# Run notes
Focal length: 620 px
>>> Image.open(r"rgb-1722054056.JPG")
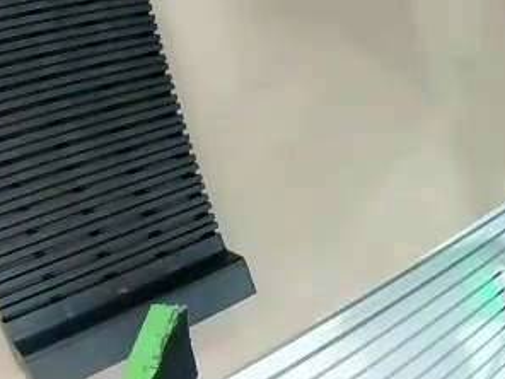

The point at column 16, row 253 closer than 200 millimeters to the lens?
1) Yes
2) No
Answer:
2)
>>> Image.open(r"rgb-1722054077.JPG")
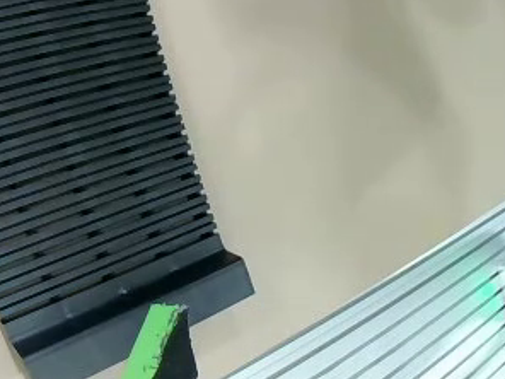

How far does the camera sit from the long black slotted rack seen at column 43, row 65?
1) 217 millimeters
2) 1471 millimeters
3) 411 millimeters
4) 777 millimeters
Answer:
3)
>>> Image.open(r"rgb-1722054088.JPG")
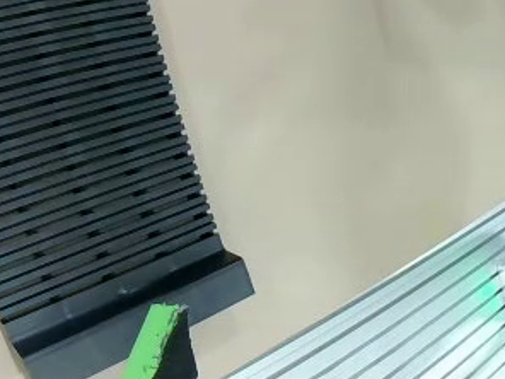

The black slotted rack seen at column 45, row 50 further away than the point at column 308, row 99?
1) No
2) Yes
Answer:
1)
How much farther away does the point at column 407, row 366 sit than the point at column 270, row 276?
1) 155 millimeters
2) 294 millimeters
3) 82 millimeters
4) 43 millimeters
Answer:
2)
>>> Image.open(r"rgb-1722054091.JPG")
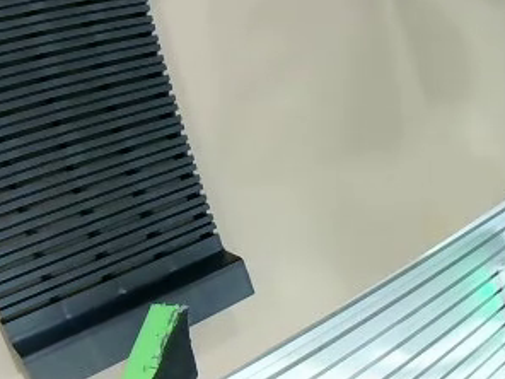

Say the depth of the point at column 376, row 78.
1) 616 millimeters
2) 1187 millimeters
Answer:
1)
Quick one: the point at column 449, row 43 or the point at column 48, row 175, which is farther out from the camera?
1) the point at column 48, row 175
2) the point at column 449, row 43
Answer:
2)
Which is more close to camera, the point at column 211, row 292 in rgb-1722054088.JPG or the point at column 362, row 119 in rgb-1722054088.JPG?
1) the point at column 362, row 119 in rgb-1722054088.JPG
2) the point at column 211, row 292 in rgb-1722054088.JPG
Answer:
2)
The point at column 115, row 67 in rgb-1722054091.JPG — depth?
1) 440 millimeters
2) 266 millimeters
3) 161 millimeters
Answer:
1)
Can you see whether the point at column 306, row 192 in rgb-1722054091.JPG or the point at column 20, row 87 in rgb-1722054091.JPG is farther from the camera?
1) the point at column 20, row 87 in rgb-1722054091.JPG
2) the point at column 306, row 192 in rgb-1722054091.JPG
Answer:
2)
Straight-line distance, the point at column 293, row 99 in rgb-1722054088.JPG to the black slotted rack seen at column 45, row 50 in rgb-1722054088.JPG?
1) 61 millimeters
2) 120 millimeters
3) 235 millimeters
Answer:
3)
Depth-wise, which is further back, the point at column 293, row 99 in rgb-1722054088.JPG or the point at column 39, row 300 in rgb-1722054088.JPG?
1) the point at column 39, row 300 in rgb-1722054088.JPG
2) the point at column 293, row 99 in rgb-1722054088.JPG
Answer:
2)
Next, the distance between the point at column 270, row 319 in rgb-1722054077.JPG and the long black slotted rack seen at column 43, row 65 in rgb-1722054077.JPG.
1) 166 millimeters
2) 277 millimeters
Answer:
2)
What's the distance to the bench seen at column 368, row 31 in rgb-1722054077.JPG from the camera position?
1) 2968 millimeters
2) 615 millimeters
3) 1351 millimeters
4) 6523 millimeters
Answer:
2)
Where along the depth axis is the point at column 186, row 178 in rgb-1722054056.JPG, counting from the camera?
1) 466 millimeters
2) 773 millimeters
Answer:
1)
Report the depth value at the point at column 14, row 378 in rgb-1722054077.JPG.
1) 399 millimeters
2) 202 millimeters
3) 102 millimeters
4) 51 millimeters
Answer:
1)
